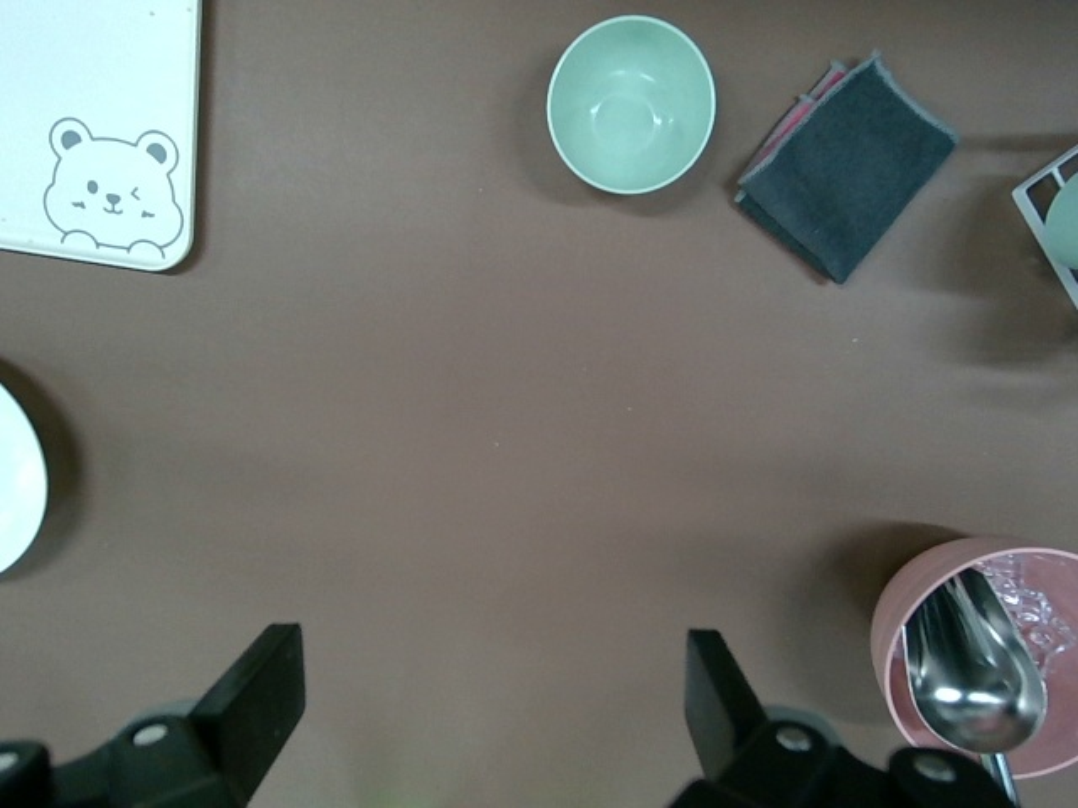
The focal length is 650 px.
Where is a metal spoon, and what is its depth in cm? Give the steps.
Location: (979, 689)
Opposite edges: (926, 724), (1032, 662)
Size in the image = sqrt((1032 - 926)^2 + (724 - 662)^2) = 123 px
Actual size ≈ 9.9 cm
Depth = focal length * actual size / size in the image = 650 * 9.9 / 123 = 52.3 cm
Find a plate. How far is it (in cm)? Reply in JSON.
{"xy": [24, 480], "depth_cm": 56.3}
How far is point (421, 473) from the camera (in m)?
0.573
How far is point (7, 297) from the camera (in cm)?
55.2
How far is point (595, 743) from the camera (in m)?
0.620
